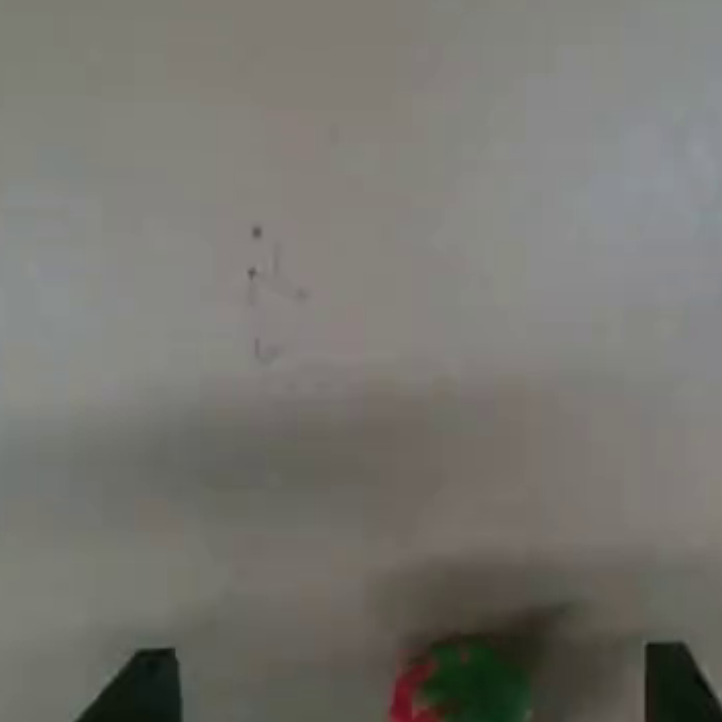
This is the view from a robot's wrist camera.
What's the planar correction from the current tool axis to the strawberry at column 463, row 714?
right by 0.9 cm and down by 2.2 cm
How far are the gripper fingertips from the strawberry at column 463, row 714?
approx. 2.7 cm
